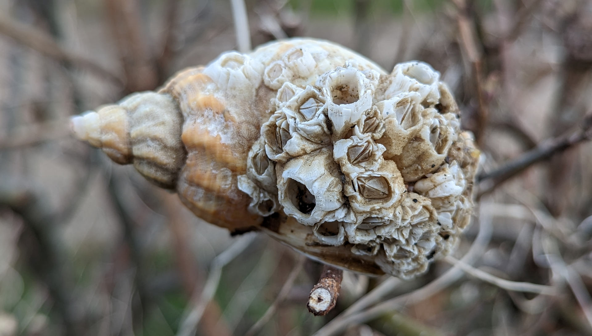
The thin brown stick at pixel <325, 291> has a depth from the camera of 9.5 cm.
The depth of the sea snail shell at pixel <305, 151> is 10.4 cm.
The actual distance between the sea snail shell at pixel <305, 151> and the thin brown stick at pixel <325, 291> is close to 2.5 cm.
